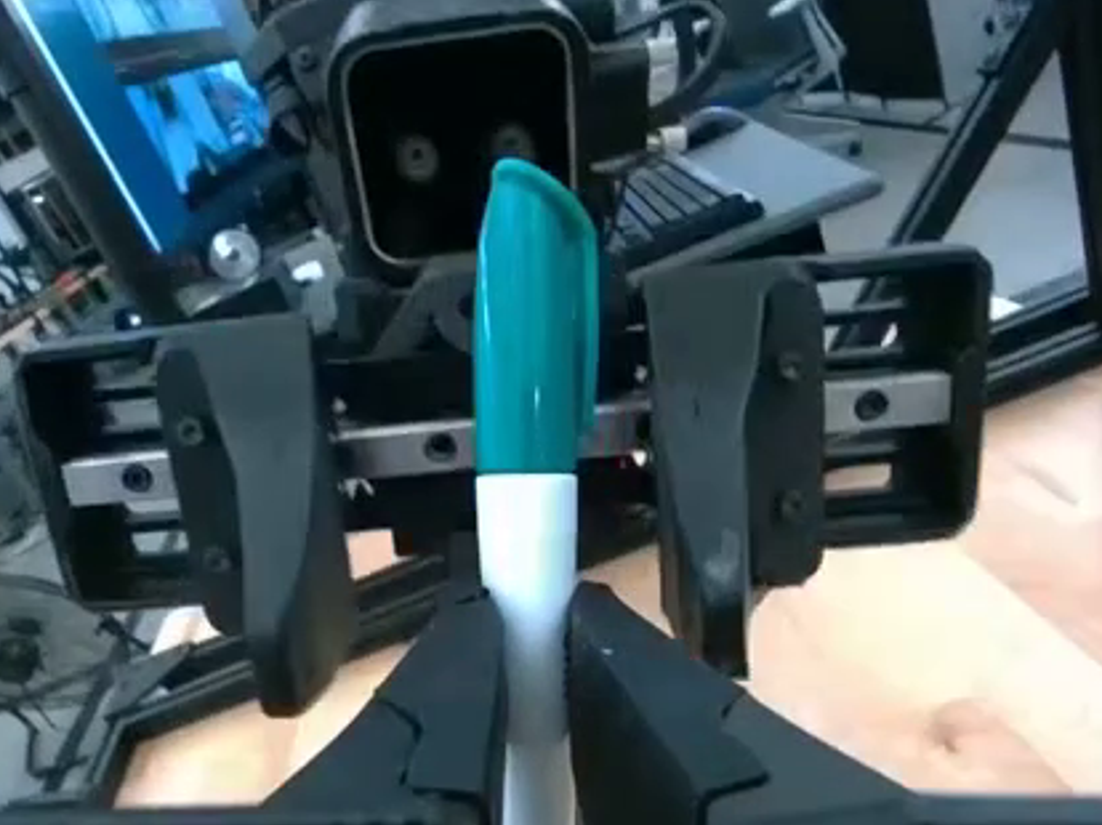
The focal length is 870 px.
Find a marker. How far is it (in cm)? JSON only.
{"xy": [536, 272], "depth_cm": 10.1}
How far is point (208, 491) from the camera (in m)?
0.16
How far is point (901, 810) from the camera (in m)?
0.04
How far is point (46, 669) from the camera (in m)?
2.15
